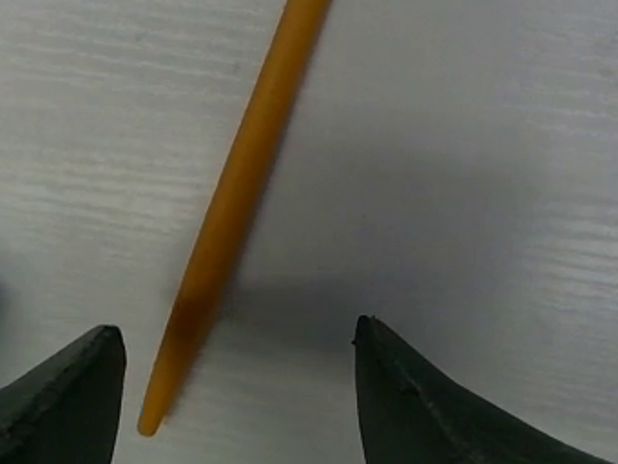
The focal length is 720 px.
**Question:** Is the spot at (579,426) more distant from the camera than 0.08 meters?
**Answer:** Yes.

